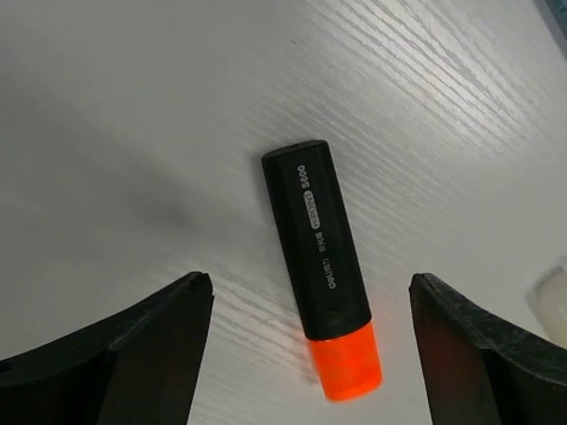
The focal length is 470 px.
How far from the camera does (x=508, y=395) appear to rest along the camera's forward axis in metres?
0.067

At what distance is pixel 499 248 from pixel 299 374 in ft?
0.333

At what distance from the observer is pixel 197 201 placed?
0.167 meters

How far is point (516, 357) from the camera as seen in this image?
0.245ft

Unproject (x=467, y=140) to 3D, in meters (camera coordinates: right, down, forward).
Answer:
(0.071, -0.028, 0.178)

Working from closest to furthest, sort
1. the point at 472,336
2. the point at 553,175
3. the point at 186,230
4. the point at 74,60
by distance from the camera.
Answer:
the point at 472,336
the point at 74,60
the point at 186,230
the point at 553,175

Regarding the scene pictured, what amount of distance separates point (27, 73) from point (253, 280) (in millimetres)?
98

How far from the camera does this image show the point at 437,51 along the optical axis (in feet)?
0.544

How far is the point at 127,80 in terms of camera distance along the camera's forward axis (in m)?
0.151

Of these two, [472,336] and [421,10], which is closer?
[472,336]

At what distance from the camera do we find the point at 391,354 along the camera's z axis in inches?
7.96

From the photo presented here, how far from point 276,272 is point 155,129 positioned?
0.066m

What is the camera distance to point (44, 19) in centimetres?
14.3

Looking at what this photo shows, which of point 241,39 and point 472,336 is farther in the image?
point 241,39

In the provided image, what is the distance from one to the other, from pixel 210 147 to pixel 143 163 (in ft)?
0.073

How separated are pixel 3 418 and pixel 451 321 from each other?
0.080 metres

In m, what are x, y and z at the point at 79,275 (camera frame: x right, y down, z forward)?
(-0.069, 0.022, 0.167)

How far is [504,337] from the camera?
0.283ft

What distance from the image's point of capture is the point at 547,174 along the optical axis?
190 millimetres

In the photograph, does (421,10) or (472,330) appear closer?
(472,330)

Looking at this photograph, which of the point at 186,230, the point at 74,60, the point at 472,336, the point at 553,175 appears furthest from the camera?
the point at 553,175

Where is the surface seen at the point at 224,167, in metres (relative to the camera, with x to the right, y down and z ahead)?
(-0.020, -0.015, 0.165)

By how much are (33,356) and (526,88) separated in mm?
181
